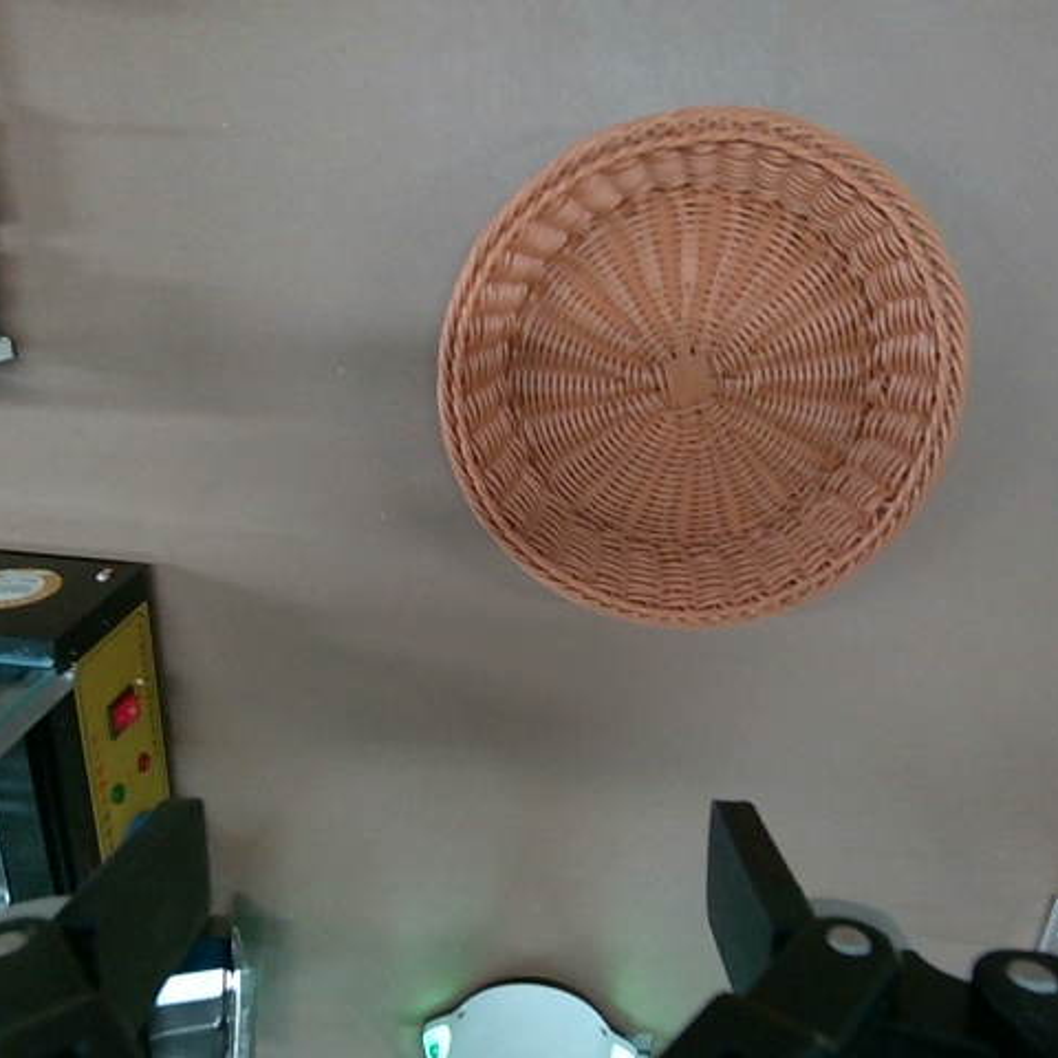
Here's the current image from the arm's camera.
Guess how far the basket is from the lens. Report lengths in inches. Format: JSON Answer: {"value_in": 20.0}
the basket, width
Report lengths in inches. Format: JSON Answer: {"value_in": 11.3}
